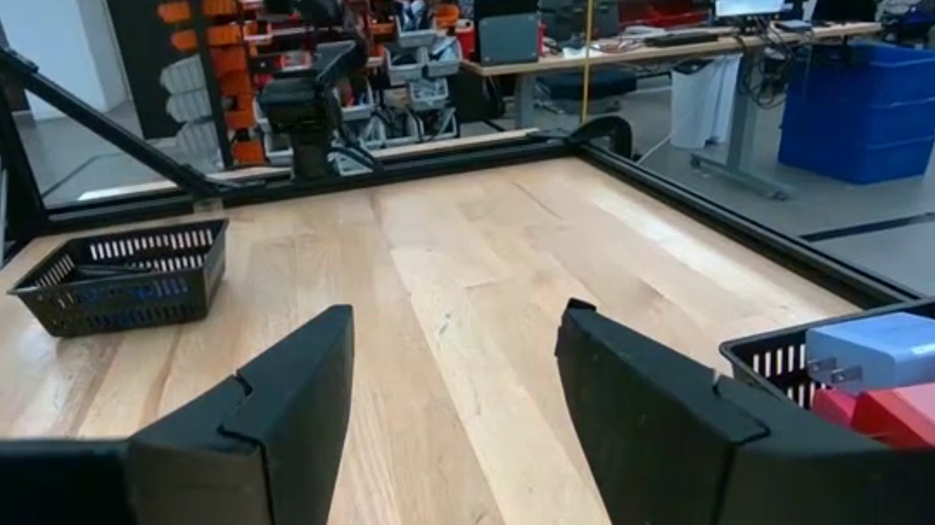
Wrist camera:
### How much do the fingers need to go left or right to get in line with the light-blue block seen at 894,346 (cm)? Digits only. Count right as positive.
21.6

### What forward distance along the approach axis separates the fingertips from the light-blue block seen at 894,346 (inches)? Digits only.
4.9

